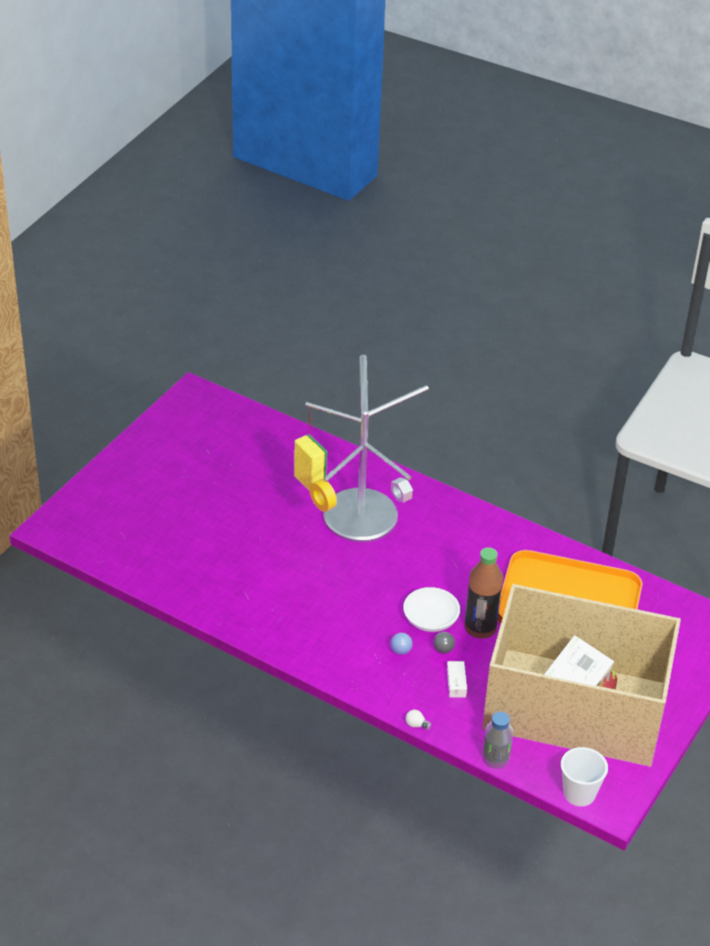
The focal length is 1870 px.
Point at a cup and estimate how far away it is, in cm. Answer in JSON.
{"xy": [582, 775], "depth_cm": 321.3}
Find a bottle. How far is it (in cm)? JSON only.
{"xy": [497, 741], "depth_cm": 318.8}
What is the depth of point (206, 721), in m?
4.298
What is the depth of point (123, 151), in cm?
600.5
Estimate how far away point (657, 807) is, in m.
4.158
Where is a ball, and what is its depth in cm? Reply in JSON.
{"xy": [444, 642], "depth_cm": 340.3}
